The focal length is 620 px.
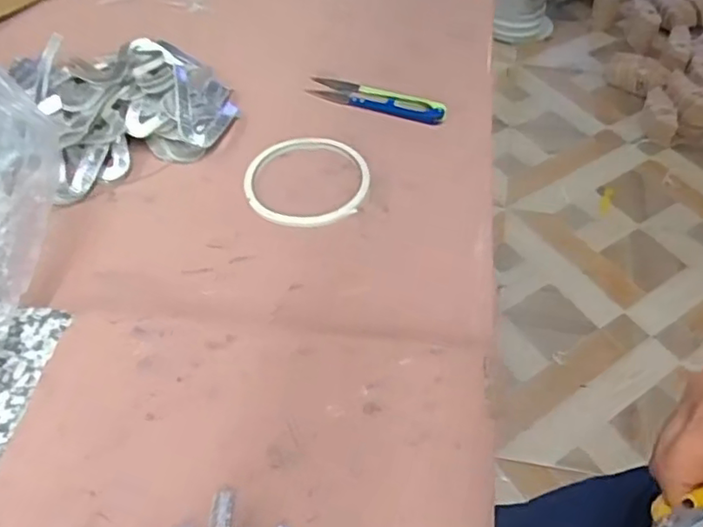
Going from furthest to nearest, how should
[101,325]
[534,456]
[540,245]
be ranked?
1. [540,245]
2. [534,456]
3. [101,325]

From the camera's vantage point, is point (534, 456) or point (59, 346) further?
point (534, 456)

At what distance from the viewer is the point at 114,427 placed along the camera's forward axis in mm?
311

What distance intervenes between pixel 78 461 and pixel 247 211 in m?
0.20

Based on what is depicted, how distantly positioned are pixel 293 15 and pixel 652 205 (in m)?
1.14

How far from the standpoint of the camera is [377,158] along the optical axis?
0.47 metres

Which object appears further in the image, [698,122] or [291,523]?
[698,122]

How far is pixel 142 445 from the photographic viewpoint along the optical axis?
306 mm

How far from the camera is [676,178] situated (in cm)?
148.2

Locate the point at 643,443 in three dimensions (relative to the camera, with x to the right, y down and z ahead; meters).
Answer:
(0.510, 0.314, 1.049)

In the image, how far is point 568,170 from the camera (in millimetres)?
1586

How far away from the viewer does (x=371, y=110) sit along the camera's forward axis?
511 mm

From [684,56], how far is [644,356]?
99.7 cm

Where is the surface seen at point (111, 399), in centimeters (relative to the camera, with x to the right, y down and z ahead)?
(-12.0, 6.8, 31.9)

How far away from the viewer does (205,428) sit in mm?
311

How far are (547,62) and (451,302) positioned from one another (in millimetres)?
1650

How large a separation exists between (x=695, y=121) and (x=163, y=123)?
1517mm

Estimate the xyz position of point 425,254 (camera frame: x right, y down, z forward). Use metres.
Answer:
(0.050, -0.006, 0.416)

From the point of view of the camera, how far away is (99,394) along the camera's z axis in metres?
0.32

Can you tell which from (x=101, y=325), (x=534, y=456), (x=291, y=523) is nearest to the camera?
(x=291, y=523)

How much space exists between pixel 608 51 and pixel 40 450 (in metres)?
1.92

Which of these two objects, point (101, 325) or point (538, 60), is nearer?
point (101, 325)

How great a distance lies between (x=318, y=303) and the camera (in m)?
0.39
